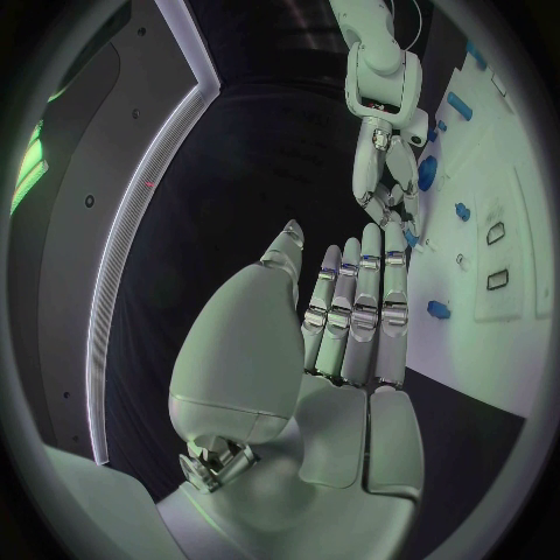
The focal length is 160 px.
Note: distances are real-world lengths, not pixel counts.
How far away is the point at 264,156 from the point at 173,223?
0.62 metres

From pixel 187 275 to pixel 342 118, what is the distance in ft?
3.79

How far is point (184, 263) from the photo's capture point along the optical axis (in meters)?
0.72

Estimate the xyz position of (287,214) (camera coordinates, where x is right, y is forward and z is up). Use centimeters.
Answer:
(2.2, 70.2, 24.5)

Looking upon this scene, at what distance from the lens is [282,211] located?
0.71 m

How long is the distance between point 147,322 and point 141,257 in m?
0.37

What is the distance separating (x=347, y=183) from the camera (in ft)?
2.26

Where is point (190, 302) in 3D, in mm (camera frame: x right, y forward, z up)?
(-428, 673, -79)

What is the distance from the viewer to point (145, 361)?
24.72 inches

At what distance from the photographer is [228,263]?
68.9 centimetres

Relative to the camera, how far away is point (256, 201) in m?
0.74

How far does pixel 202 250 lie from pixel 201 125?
40.84 inches

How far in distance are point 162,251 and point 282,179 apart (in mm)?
746

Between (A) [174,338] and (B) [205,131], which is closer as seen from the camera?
(A) [174,338]

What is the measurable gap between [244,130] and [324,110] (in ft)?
1.86

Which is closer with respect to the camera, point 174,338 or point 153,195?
point 174,338

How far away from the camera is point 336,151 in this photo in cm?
73.9

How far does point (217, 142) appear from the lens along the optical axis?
0.90 m

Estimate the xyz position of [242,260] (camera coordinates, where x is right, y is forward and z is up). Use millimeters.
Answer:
(-177, 683, 73)

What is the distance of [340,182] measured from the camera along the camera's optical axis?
69.6 cm
